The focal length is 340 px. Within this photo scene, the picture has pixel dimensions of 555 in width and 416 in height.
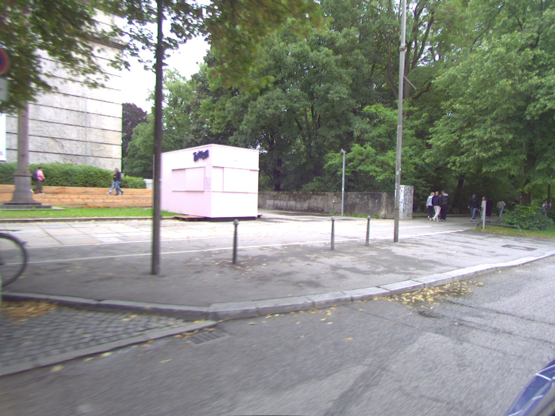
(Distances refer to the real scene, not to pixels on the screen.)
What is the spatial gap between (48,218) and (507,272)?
14037 millimetres

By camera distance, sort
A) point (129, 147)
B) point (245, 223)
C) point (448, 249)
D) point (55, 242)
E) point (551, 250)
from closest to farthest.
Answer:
point (55, 242), point (448, 249), point (551, 250), point (245, 223), point (129, 147)

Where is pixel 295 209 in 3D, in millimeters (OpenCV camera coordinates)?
(1305, 134, 25588)

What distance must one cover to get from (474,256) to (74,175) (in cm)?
2181

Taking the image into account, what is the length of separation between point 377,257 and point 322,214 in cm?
1310

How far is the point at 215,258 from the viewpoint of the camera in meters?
7.13

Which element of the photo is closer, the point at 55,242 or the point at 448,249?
the point at 55,242

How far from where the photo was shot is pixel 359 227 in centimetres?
1475

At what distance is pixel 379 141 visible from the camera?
2404cm

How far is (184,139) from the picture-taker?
1307 inches

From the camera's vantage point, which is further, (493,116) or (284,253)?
(493,116)

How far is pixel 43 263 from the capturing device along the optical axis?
236 inches

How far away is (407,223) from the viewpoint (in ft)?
56.9

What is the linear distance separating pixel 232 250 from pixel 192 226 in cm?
449

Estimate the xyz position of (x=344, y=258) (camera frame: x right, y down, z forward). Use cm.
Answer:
(151, 109, 786)

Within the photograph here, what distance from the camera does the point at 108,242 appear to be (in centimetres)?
837

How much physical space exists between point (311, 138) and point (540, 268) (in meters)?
20.2

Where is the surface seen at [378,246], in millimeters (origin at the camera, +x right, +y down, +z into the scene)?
(2833, 1037, 9751)

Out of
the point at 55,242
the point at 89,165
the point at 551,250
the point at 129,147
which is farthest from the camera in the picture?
the point at 129,147

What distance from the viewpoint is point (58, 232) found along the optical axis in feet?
31.5

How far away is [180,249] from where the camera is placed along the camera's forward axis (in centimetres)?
788

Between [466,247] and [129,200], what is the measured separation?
59.6ft

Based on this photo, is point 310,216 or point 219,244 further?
point 310,216
